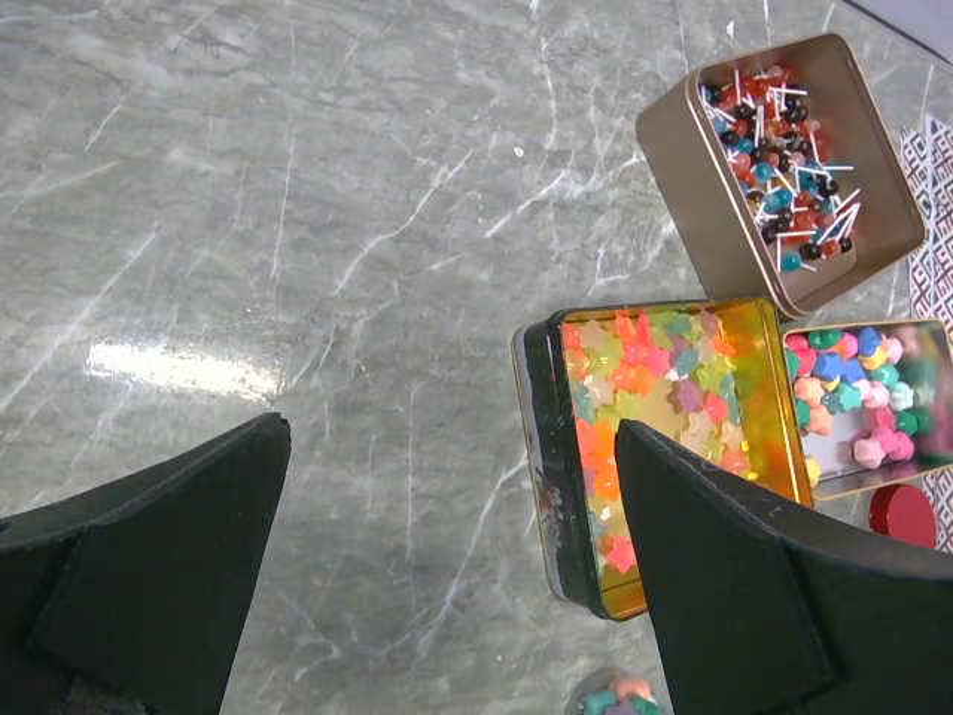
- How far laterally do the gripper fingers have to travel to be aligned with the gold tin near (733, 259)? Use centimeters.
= 18.1 right
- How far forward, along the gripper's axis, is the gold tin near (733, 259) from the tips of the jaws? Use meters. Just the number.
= 0.229
